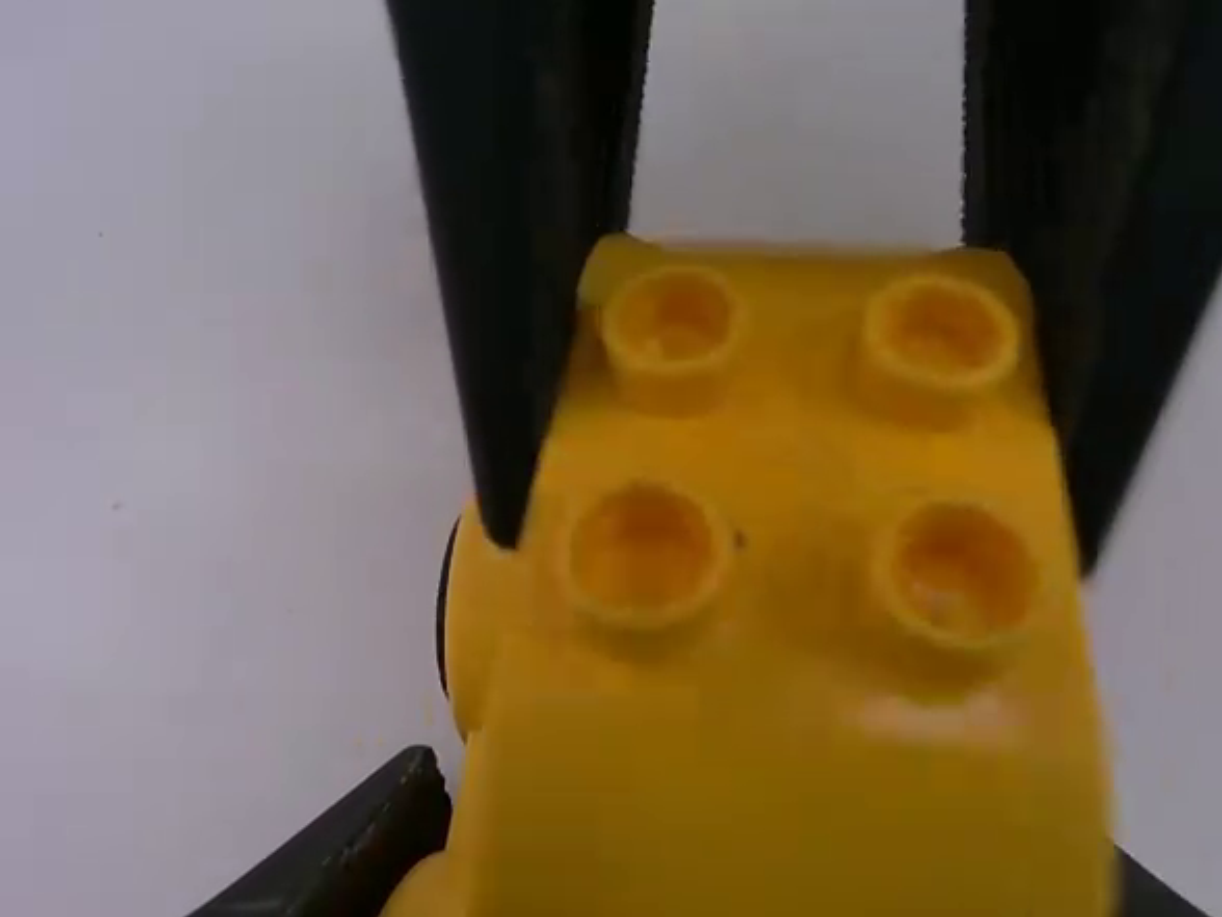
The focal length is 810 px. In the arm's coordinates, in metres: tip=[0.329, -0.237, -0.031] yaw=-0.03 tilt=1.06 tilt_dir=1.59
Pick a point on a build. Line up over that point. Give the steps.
Build: at (801, 595)
Spot straight below the gripper: (687, 795)
Error right in the picture ≈ 0.011 m
Error up in the picture ≈ -0.003 m
Picture right, in the arm's axes = (cos(yaw), sin(yaw)) = (cos(-0.03), sin(-0.03)) = (1.000, -0.030)
Picture up, in the arm's axes = (-sin(yaw), cos(yaw)) = (0.030, 1.000)
Move = error right × picture right + error up × picture up = 0.011 × (1.000, -0.030) + (-0.003) × (0.030, 1.000) = (0.011, -0.003) m
Goal = tip + move = (0.329, -0.237) + (0.011, -0.003) = (0.340, -0.240) m
Length of the move = √(0.011² + (-0.003)²) = 0.011 m
Lined up before moving (within 0.02 m)? 0.011 < 0.02, so yes
